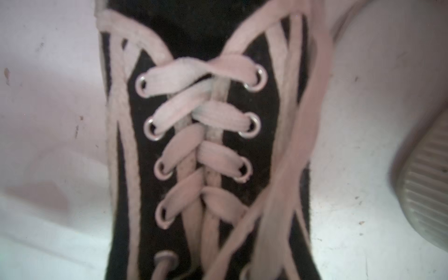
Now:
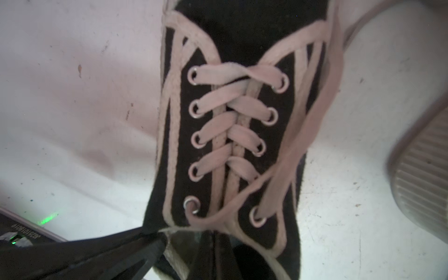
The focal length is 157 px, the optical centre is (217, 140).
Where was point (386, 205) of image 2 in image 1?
[391, 220]
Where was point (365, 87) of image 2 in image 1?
[361, 86]
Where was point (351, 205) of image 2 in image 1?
[354, 223]
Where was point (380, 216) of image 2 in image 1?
[387, 233]
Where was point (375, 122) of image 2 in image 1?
[374, 126]
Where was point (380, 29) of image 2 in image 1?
[373, 19]
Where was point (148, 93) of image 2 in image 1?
[102, 102]
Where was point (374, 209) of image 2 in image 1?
[379, 226]
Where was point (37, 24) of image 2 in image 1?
out of view
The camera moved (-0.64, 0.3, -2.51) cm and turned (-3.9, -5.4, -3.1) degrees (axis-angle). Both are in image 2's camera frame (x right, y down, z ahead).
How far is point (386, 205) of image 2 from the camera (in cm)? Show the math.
Same point in image 1: (391, 220)
Lens distortion: small
Without the rotation = (391, 220) rotated by (3.9, 5.4, 3.1) degrees = (415, 226)
Disparity in x = 415 - 386 = 29 px
Pixels from centre = 415 - 217 = 198 px
Depth = (focal length · move right - pixels from centre · move ahead) / disparity = (157 · (-0.64) - 198 · (-2.51)) / 29 = (-100.48 - (-496.98)) / 29 = 396.5 / 29 = 13.7 cm
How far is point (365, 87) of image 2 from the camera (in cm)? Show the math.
Same point in image 1: (361, 86)
Lens distortion: small
Without the rotation = (361, 86) rotated by (3.9, 5.4, 3.1) degrees = (399, 77)
Disparity in x = 399 - 365 = 34 px
Pixels from centre = 399 - 217 = 182 px
Depth = (focal length · move right - pixels from centre · move ahead) / disparity = (157 · (-0.64) - 182 · (-2.51)) / 34 = (-100.48 - (-456.82)) / 34 = 356.34 / 34 = 10.5 cm
